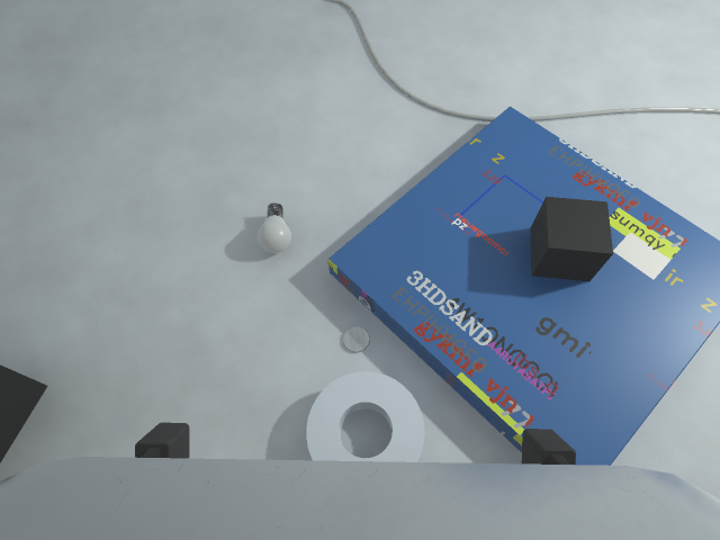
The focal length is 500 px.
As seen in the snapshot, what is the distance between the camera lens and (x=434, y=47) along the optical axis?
472mm

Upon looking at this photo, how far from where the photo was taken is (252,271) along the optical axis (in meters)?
0.368

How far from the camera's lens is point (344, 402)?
0.994ft

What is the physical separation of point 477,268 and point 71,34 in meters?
0.462

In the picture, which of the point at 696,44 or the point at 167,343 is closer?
the point at 167,343

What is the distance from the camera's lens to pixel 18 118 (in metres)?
0.447

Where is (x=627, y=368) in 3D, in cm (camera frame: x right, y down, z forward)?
(16.2, 6.0, 30.4)

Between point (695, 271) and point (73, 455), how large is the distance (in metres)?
0.417

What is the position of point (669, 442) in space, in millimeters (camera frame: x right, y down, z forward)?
(188, 105, 304)

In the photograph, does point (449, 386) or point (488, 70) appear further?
point (488, 70)

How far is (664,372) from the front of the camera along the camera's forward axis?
0.302m

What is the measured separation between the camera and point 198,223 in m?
0.389

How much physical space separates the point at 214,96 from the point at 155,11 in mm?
143

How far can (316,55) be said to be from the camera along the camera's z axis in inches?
18.58

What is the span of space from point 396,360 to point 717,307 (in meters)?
0.207

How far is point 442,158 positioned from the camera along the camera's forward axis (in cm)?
41.1

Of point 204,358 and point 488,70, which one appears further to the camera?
point 488,70
